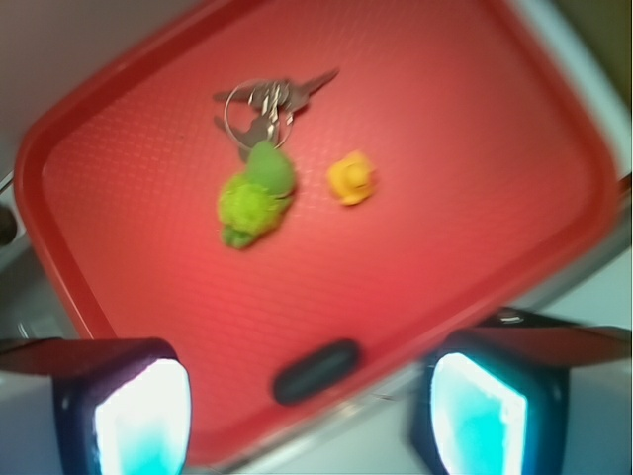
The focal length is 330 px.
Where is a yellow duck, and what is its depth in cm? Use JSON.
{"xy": [350, 175], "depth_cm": 21.5}
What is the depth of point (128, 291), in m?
0.253
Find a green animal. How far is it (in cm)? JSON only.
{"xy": [255, 198], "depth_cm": 21.1}
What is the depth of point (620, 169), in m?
0.217
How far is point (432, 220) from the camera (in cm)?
23.5
